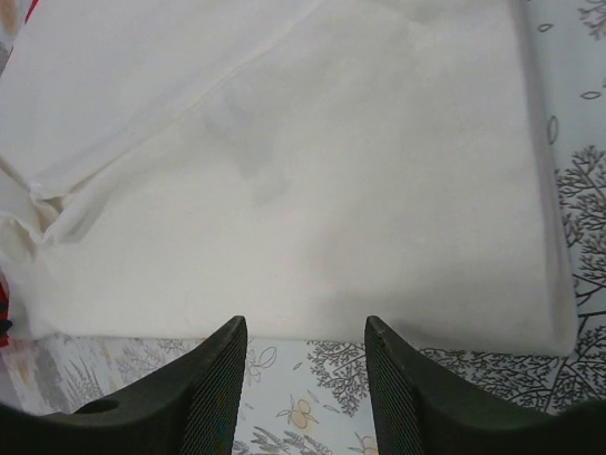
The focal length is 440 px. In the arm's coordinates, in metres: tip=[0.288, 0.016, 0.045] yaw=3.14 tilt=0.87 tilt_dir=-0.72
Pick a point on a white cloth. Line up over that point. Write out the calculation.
White cloth: pixel (304, 164)
Going straight down, the gripper lands at: (370, 292)
Offset right in the image ≈ -0.034 m
Offset up in the image ≈ 0.048 m
Image right, in the arm's axes = (cos(yaw), sin(yaw)) = (cos(3.14), sin(3.14)) = (-1.000, 0.002)
Image up, in the arm's axes = (-sin(yaw), cos(yaw)) = (-0.002, -1.000)
Move = offset right × image right + offset up × image up = -0.034 × (-1.000, 0.002) + 0.048 × (-0.002, -1.000) = (0.034, -0.048) m
New position = tip + move = (0.288, 0.016) + (0.034, -0.048) = (0.322, -0.032) m
Length of the move = √(0.034² + (-0.048)²) = 0.059 m
Lined up to begin with (within 0.02 m)? 0.059 ≥ 0.02, so no
